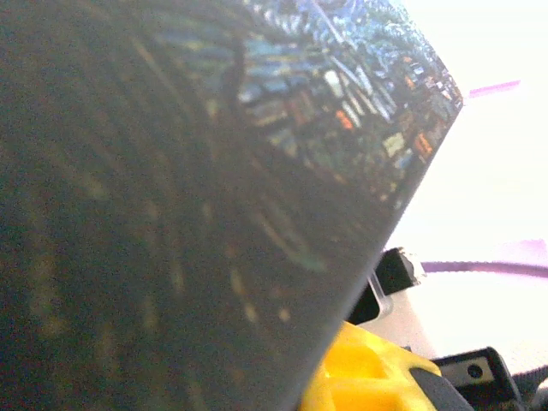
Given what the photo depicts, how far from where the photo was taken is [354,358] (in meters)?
0.069

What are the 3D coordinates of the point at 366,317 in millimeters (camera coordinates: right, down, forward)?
(53, 60, 183)

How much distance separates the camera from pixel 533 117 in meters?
0.662

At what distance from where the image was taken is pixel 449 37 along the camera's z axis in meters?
0.558

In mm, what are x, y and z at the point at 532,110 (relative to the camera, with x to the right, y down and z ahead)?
(525, -191, 664)

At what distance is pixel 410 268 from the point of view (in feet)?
0.637

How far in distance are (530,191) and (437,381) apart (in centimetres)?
75.7

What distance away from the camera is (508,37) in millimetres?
560

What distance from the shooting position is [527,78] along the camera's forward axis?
2.115 feet

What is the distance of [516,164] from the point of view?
662mm

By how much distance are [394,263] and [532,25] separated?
59.8cm

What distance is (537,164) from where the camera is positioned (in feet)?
2.128

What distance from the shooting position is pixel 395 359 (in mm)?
66

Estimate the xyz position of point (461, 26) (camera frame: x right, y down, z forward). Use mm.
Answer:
(314, -294, 541)
